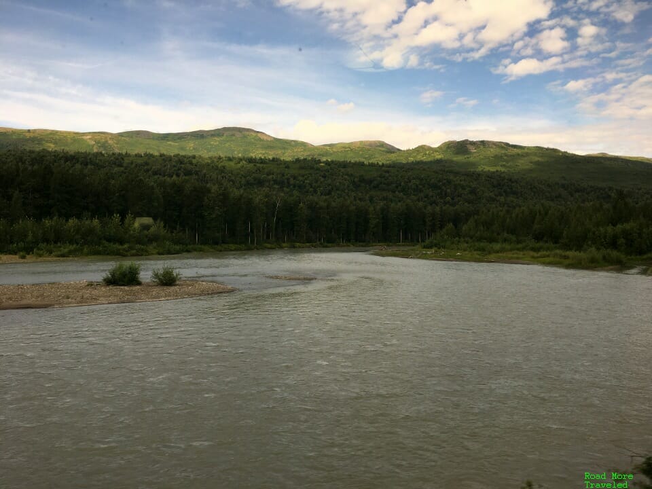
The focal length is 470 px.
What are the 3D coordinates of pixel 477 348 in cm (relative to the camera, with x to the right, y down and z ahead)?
(736, 504, 2295)

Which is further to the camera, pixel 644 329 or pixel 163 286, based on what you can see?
pixel 163 286

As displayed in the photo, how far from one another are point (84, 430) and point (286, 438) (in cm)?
571

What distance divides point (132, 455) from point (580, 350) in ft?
66.6

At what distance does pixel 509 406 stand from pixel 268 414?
783cm

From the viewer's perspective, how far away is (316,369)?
63.2ft

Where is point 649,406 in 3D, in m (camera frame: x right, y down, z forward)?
(10.59, 5.30, 15.42)

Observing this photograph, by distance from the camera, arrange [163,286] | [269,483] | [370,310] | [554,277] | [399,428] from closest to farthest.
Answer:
[269,483] → [399,428] → [370,310] → [163,286] → [554,277]

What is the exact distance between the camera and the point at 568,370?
64.1ft

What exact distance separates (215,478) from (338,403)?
18.3 ft

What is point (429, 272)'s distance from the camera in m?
65.3

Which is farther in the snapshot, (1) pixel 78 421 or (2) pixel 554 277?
(2) pixel 554 277

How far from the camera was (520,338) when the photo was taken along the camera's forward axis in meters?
25.1

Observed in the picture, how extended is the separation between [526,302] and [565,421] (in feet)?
81.8

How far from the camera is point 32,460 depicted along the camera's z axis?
1152cm

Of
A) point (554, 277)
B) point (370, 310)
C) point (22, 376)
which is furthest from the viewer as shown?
point (554, 277)

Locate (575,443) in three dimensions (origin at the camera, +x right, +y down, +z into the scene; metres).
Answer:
(6.71, 5.36, 12.66)

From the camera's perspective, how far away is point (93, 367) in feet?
62.4

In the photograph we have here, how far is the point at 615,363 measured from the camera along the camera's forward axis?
2055cm

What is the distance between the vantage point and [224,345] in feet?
75.7

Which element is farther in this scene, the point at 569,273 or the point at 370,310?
the point at 569,273

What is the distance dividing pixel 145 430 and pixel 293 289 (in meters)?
32.0

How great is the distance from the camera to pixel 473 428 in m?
13.7
